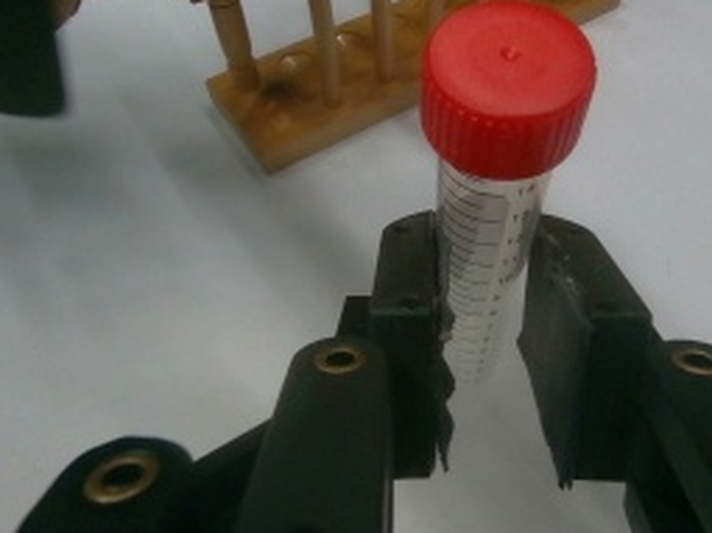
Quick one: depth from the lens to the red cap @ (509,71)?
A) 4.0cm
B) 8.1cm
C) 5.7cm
C)
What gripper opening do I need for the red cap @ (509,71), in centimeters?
1.6cm
